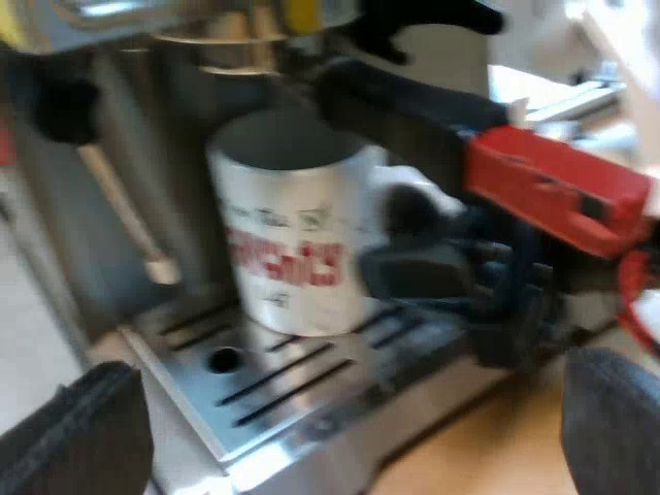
Give me the depth of the point at (345, 242).
roughly 29.4 centimeters

Next, the distance between the point at (229, 254) and the point at (640, 256).
roughly 21.2 centimeters

i need the depth for the point at (271, 149)
roughly 28.6 centimeters

